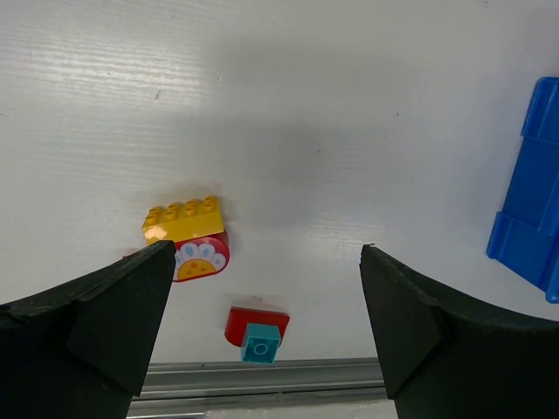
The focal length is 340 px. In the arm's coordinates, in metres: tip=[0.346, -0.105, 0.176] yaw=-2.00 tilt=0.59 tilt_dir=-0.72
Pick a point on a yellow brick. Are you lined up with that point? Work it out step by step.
Yellow brick: pixel (196, 218)
Going straight down, the gripper lands at: (238, 172)
Offset right in the image ≈ -0.036 m
Offset up in the image ≈ -0.031 m
Image right, in the arm's axes = (cos(yaw), sin(yaw)) = (cos(-2.00), sin(-2.00)) = (-0.416, -0.909)
Image up, in the arm's axes = (-sin(yaw), cos(yaw)) = (0.909, -0.416)
Move = offset right × image right + offset up × image up = -0.036 × (-0.416, -0.909) + (-0.031) × (0.909, -0.416) = (-0.013, 0.046) m
Target = tip + move = (0.346, -0.105) + (-0.013, 0.046) = (0.333, -0.059) m
Distance to move = √((-0.013)² + 0.046²) = 0.048 m
Lined up (within 0.02 m)? 0.048 ≥ 0.02, so no
